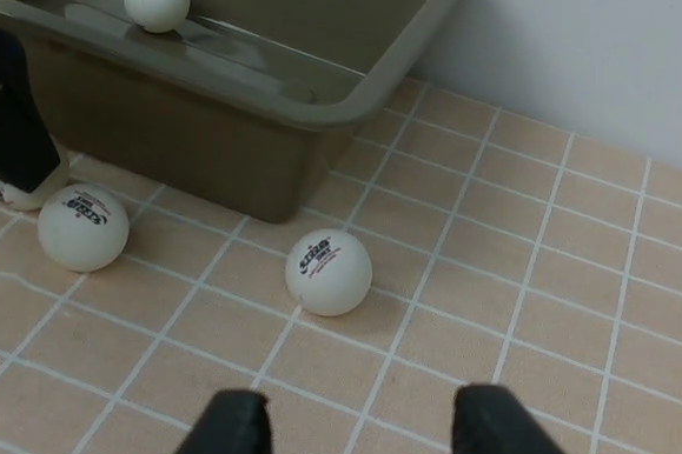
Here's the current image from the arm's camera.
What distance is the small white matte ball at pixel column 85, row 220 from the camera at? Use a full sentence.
The small white matte ball at pixel column 85, row 220 sits 0.470 meters from the camera.
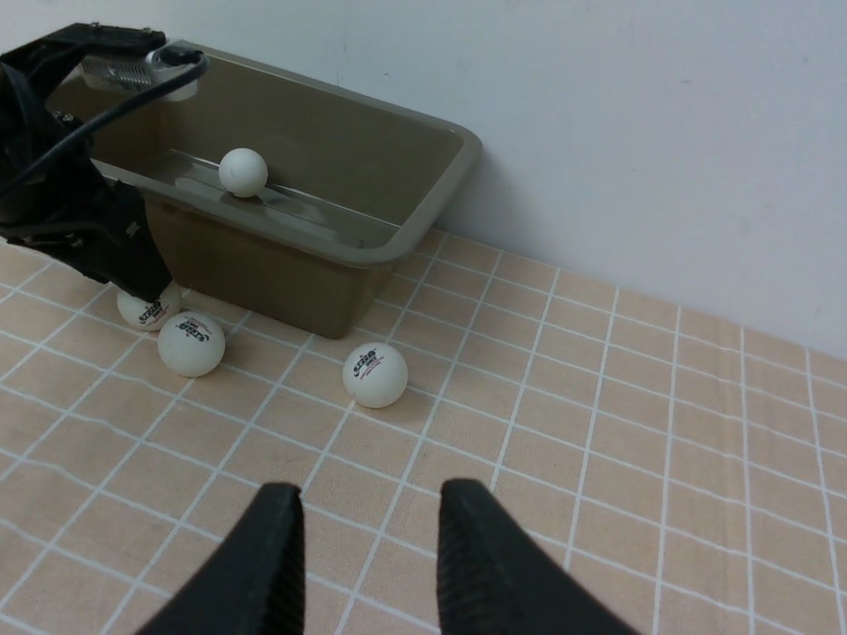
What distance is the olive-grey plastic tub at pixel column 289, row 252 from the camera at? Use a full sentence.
The olive-grey plastic tub at pixel column 289, row 252 sits 0.487 meters from the camera.
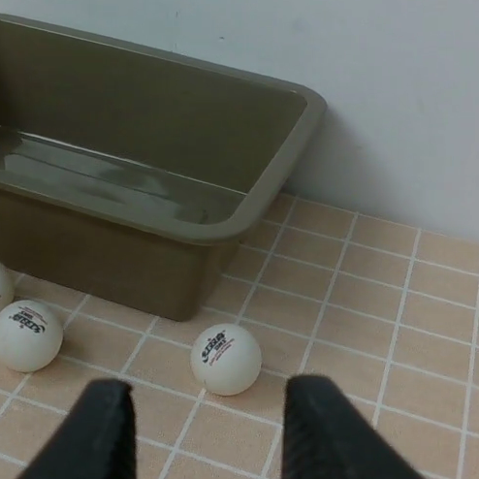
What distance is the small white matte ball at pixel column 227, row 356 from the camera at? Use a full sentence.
The small white matte ball at pixel column 227, row 356 sits 0.479 meters from the camera.
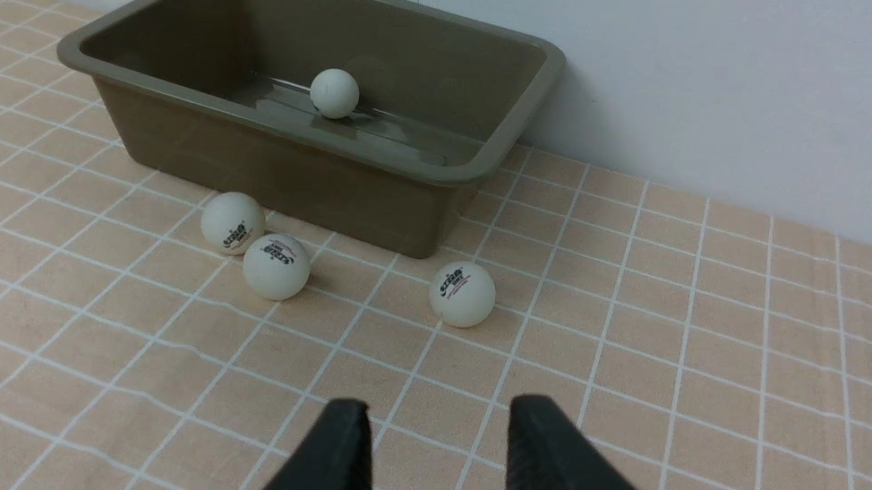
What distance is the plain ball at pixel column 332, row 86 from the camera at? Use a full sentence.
The plain ball at pixel column 332, row 86 sits 0.651 meters from the camera.
